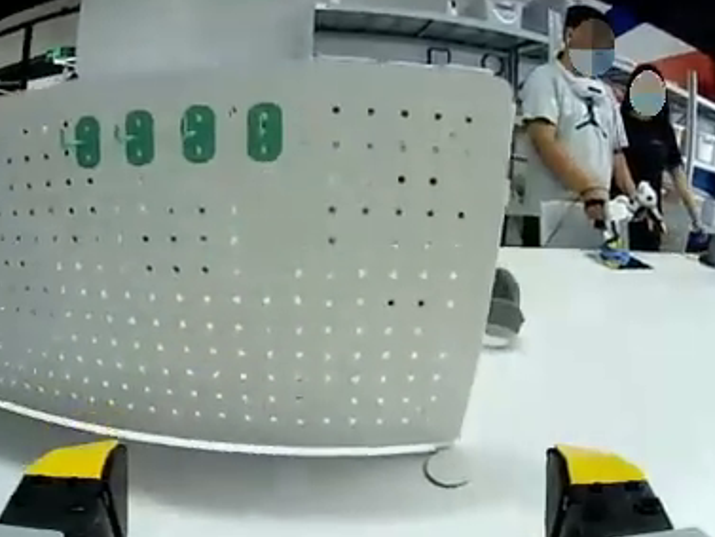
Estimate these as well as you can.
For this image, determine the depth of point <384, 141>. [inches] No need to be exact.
approx. 11 inches
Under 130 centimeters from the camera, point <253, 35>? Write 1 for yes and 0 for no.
0
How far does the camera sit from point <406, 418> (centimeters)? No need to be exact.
approx. 38 centimeters
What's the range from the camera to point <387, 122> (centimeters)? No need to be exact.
approx. 29 centimeters
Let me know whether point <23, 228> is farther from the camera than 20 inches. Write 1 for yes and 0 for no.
0
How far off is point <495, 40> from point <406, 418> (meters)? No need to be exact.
approx. 2.68 meters
